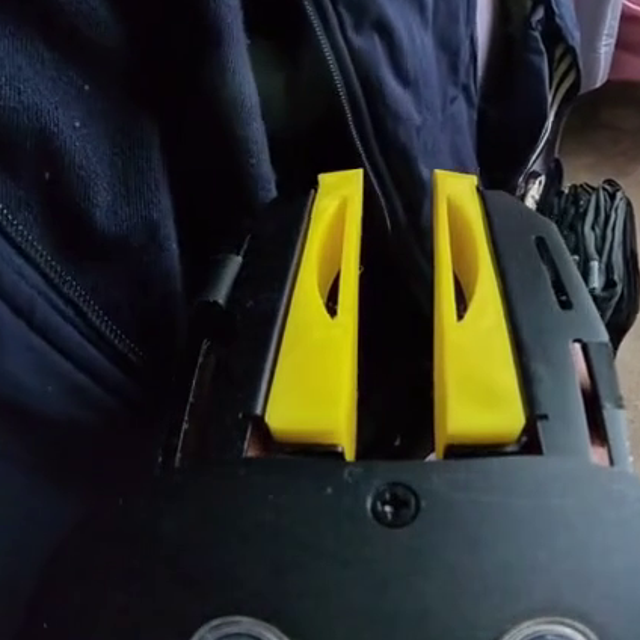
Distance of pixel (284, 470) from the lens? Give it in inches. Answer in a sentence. Pixel (284, 470) is at a depth of 2.4 in.
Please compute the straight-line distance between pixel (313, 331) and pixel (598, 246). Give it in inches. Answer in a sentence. The estimated distance from pixel (598, 246) to pixel (313, 331) is 31.6 in.
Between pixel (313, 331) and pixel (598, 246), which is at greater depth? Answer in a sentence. Of the pair pixel (313, 331) and pixel (598, 246), the one farther out is pixel (598, 246).
